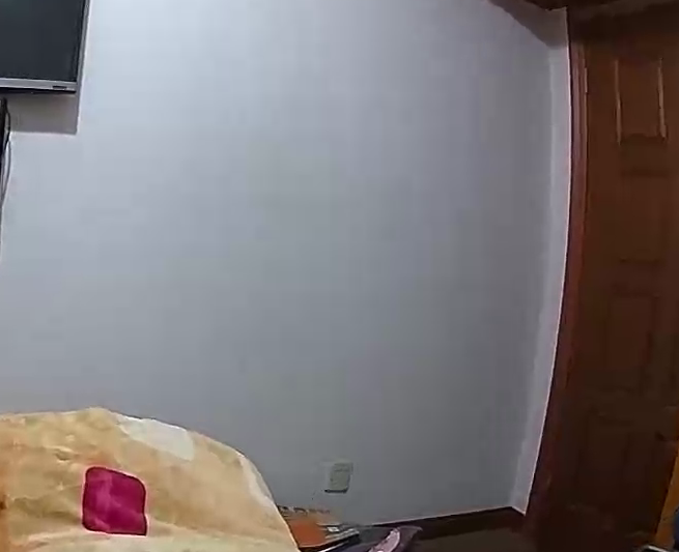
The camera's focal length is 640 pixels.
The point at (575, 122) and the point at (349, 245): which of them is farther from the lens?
The point at (575, 122)

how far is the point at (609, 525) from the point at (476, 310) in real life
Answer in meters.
About 0.87 metres

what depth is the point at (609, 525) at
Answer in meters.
About 1.95 metres

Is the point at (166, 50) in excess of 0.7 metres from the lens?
Yes

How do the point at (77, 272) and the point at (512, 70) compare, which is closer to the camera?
The point at (77, 272)

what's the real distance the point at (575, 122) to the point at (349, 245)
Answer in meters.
About 1.11 metres

